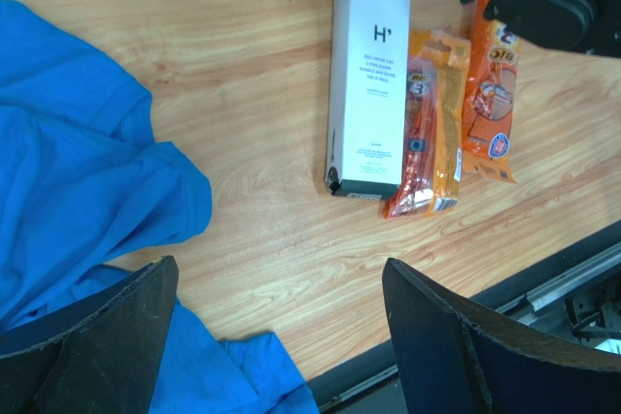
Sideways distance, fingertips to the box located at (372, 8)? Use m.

0.071m to the right.

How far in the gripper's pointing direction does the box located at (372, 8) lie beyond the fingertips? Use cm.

25.6cm.

